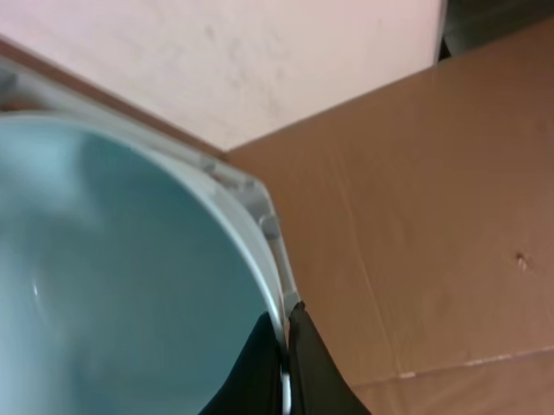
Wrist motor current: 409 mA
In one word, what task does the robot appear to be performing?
Grasping
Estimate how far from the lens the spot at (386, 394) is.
about 531 mm
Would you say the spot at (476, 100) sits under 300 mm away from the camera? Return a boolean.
false
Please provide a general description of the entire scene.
The photograph is a close, slightly blurred view in which a teal, rounded object with a pale rim occupies the left side. A plain brown surface fills much of the right side, and a pale surface is visible at the top. Two dark gripper fingertips appear at the bottom, by the pale rim.
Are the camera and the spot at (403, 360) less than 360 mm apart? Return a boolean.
false
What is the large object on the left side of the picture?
It appears to be a teal, rounded, bowl-like object with a pale rim.
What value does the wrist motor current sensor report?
The wrist motor current sensor reports 409 mA.
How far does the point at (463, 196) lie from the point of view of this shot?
about 505 mm
